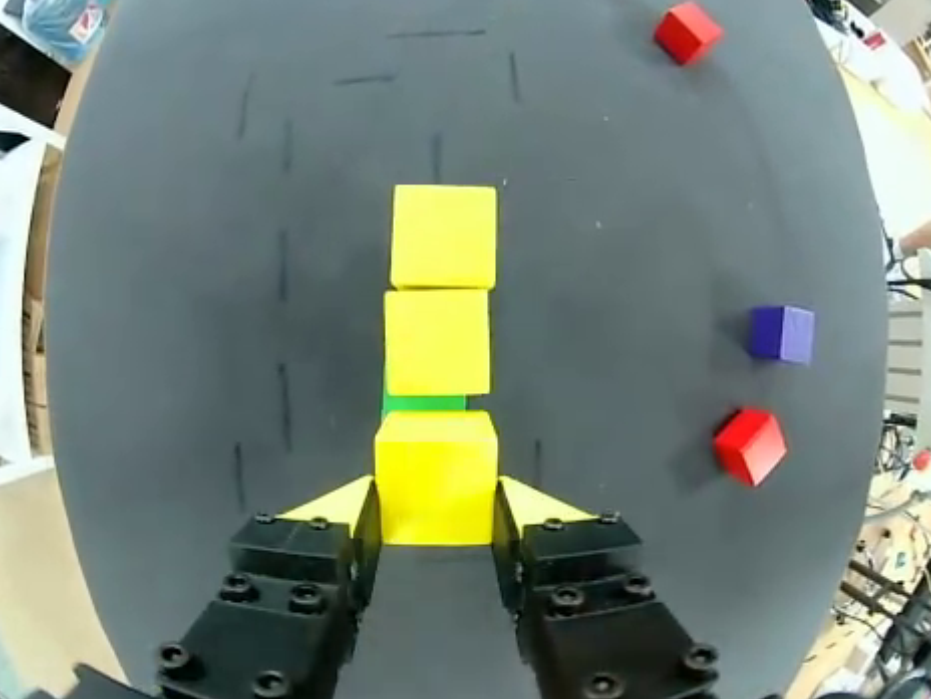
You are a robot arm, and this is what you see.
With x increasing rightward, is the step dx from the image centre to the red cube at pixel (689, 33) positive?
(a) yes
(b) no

(a) yes

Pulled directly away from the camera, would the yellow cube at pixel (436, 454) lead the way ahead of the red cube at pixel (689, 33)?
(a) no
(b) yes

(a) no

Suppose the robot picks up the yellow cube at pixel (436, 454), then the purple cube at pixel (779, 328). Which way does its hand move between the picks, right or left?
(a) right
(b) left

(a) right

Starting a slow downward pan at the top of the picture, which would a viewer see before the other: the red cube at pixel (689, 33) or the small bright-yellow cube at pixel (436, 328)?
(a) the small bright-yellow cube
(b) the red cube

(b) the red cube

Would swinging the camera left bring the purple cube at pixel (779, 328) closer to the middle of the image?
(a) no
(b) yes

(a) no

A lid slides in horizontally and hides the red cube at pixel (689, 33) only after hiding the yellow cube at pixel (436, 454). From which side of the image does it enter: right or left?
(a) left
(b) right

(a) left

